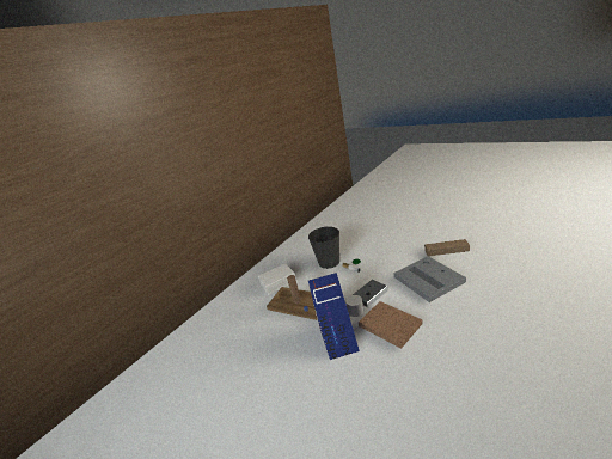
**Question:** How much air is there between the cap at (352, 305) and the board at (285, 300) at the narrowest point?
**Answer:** 3.6 cm.

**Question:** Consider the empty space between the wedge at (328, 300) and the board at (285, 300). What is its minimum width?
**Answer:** 0.9 cm.

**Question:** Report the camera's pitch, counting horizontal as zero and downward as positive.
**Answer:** 27°.

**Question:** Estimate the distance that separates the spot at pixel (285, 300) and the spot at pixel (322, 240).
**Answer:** 18.3 cm.

